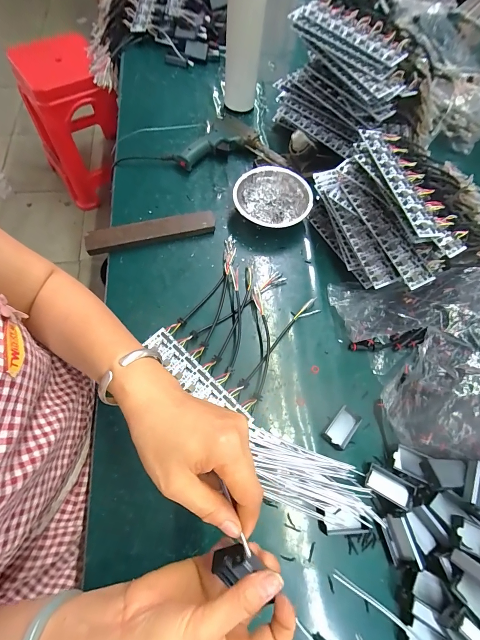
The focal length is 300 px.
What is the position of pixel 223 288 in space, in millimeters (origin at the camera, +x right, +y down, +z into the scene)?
(-26, -49, 458)

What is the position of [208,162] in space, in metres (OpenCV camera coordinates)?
(-0.058, -0.290, 0.548)

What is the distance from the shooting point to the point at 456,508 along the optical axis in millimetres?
335

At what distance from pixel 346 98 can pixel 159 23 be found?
456 mm

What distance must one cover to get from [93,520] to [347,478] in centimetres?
29.4

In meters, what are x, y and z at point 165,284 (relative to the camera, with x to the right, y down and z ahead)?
(-0.112, -0.054, 0.449)

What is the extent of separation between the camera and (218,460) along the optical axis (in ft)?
0.64

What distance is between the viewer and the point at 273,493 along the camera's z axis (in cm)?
35.1

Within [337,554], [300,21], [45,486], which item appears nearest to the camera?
[45,486]

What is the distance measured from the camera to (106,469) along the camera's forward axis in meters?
0.35

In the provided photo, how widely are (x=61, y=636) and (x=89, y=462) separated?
18.4 cm

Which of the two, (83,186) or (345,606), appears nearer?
(345,606)

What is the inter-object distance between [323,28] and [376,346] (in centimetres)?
47.5

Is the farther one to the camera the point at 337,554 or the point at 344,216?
the point at 344,216

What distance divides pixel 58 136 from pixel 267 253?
1060 millimetres

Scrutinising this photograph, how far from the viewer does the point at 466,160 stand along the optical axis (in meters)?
0.73

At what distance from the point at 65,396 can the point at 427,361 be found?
427 millimetres

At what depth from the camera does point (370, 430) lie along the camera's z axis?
1.278 feet

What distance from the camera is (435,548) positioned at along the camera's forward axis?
328 mm

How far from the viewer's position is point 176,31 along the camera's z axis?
64.6cm

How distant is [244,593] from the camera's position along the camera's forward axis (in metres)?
0.21

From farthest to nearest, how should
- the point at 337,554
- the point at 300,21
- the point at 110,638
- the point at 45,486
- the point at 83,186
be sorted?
1. the point at 83,186
2. the point at 300,21
3. the point at 337,554
4. the point at 45,486
5. the point at 110,638

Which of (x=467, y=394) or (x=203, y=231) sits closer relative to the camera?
(x=467, y=394)
